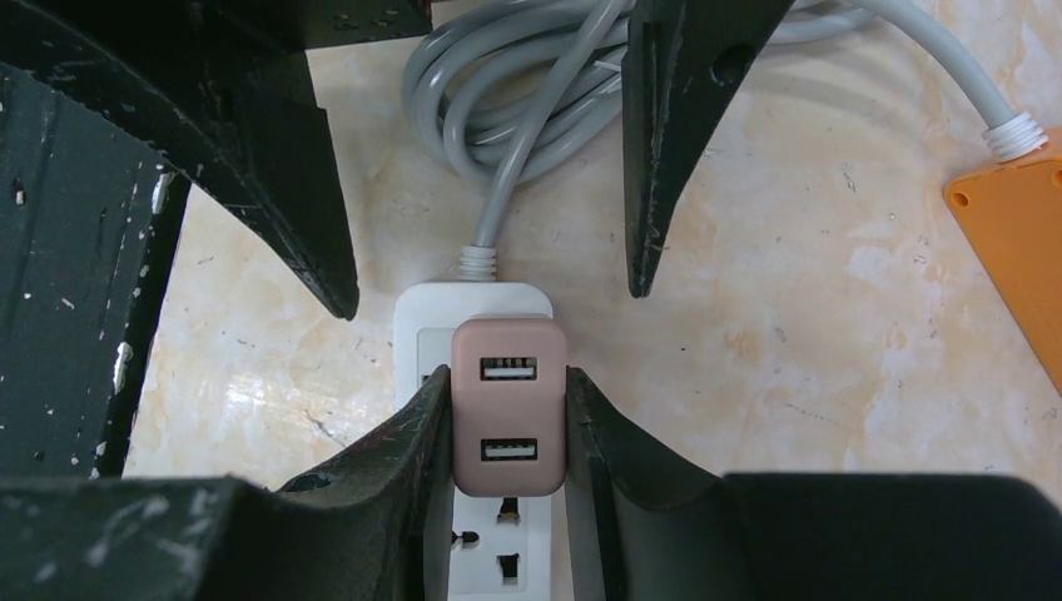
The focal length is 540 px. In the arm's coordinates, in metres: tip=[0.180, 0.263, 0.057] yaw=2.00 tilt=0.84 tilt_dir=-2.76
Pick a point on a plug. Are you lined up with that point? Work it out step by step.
Plug: pixel (510, 349)
Going straight down, the gripper lands at: (517, 378)
Error right in the image: about -0.003 m
Error up in the image: about 0.011 m
Image right, in the arm's axes = (cos(yaw), sin(yaw)) = (cos(2.00), sin(2.00)) = (-0.416, 0.909)
Image up, in the arm's axes = (-sin(yaw), cos(yaw)) = (-0.909, -0.416)
Move = error right * image right + error up * image up = -0.003 * (-0.416, 0.909) + 0.011 * (-0.909, -0.416) = (-0.009, -0.007) m
New position = tip + move = (0.180, 0.263) + (-0.009, -0.007) = (0.171, 0.256) m
Length of the move = sqrt((-0.009)^2 + (-0.007)^2) = 0.011 m
Lined up (within 0.02 m)? 0.011 < 0.02, so yes
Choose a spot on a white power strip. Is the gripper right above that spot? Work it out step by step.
White power strip: pixel (436, 306)
Going straight down, the gripper lands at: (517, 378)
Error right in the image: about -0.024 m
Error up in the image: about 0.020 m
Image right, in the arm's axes = (cos(yaw), sin(yaw)) = (cos(2.00), sin(2.00)) = (-0.416, 0.909)
Image up, in the arm's axes = (-sin(yaw), cos(yaw)) = (-0.909, -0.416)
Move = error right * image right + error up * image up = -0.024 * (-0.416, 0.909) + 0.020 * (-0.909, -0.416) = (-0.008, -0.030) m
New position = tip + move = (0.180, 0.263) + (-0.008, -0.030) = (0.172, 0.233) m
Length of the move = sqrt((-0.008)^2 + (-0.030)^2) = 0.031 m
Lined up (within 0.02 m)? 0.031 >= 0.02, so no
